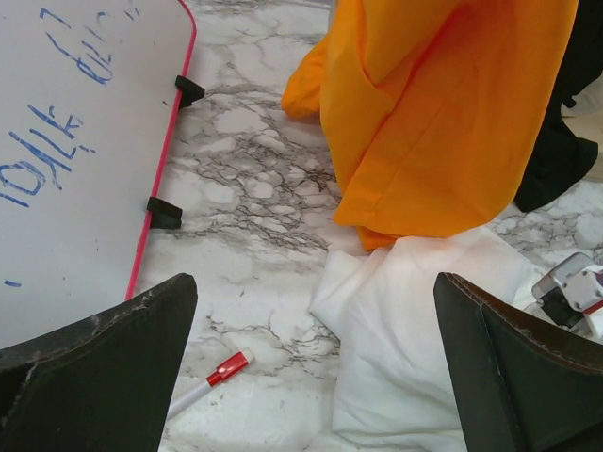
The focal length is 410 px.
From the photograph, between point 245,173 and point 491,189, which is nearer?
point 491,189

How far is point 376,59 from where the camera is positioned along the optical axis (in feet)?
0.820

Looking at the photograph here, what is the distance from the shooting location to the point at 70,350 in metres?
0.082

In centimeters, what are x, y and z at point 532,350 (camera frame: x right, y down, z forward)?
(4.5, 2.4, 7.5)

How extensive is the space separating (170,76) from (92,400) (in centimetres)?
40.9

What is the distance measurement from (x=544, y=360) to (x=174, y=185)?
1.313ft

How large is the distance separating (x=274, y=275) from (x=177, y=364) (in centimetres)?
25.9

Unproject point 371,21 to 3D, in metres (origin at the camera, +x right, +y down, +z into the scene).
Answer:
(0.042, -0.122, 0.239)

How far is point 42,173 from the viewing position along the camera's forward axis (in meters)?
0.301

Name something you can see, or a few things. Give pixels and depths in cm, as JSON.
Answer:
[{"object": "red marker", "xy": [212, 377], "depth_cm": 33.0}]

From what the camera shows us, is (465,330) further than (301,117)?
No

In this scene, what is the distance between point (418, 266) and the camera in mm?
336

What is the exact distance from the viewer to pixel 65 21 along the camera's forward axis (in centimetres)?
34.2

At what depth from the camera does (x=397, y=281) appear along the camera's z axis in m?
0.329

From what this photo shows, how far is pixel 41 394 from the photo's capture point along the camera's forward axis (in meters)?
0.073

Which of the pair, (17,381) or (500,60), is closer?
(17,381)

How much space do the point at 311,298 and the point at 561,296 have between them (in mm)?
213

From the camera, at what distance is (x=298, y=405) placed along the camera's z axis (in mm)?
337
